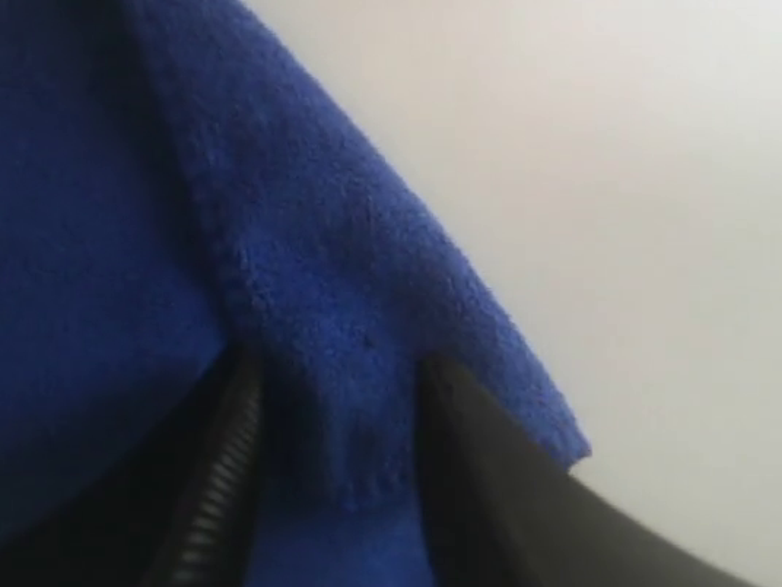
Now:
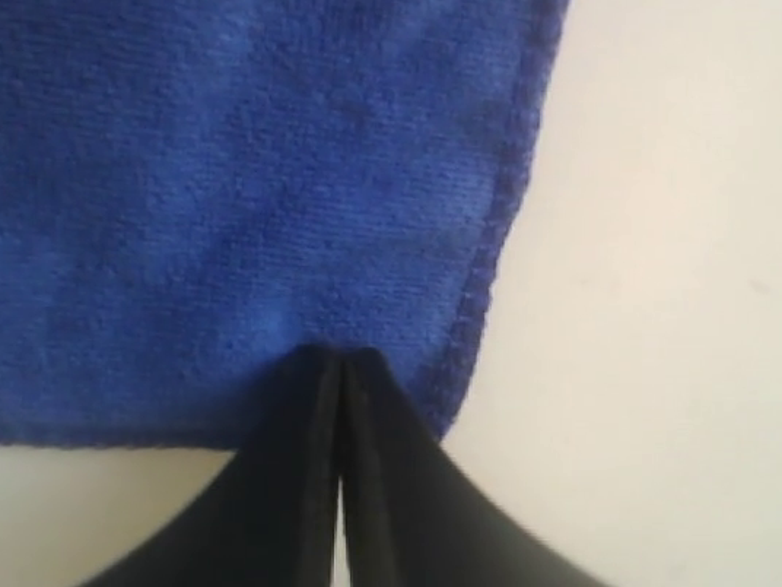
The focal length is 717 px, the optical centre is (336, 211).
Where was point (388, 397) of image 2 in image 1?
on the gripper
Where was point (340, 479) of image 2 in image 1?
on the gripper
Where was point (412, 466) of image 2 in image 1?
on the gripper
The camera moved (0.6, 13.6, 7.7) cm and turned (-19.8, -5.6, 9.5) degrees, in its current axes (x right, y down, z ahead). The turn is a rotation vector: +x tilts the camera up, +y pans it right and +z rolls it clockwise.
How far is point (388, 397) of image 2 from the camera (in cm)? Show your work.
Match in image 1: it moves with the camera, so can't triangulate
Depth by eye ≈ 9.7 cm
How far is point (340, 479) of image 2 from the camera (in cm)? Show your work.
Match in image 1: it moves with the camera, so can't triangulate
Depth by eye ≈ 9.9 cm
